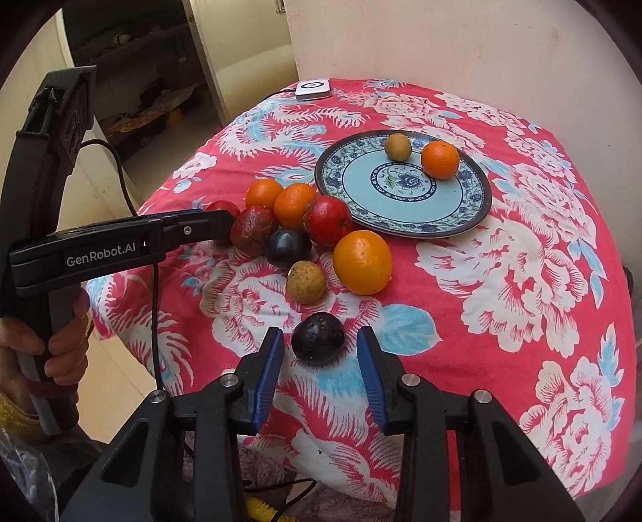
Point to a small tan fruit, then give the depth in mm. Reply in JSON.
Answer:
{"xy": [397, 147], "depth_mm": 193}

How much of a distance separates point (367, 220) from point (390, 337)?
7.7 cm

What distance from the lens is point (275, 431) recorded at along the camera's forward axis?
0.104 m

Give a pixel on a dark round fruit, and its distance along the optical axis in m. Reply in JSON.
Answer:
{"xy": [318, 338], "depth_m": 0.113}

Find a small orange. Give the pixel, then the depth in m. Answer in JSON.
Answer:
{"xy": [440, 160], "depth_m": 0.169}

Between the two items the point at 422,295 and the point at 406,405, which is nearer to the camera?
the point at 406,405

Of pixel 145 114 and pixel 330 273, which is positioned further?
pixel 145 114

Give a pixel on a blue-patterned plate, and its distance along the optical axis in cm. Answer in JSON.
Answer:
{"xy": [462, 209], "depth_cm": 16.5}

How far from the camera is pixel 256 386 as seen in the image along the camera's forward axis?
0.075 m

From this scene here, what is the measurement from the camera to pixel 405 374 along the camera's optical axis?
0.256 ft

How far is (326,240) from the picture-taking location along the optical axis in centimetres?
14.1

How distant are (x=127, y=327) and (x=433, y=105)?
47.9cm

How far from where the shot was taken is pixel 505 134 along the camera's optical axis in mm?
251

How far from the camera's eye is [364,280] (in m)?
0.126

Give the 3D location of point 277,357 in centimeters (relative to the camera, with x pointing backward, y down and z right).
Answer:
(-10.3, 3.9, -2.0)

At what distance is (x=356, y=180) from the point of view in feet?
0.647

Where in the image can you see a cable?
[276, 92]

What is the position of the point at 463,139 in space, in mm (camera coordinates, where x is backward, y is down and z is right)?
(-237, -161, 174)

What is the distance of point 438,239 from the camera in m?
0.157

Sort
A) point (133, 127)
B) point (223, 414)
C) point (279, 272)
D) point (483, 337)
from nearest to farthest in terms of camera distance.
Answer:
point (223, 414)
point (483, 337)
point (279, 272)
point (133, 127)

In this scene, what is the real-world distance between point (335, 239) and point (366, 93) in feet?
1.174

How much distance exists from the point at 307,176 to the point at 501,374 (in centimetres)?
21.3
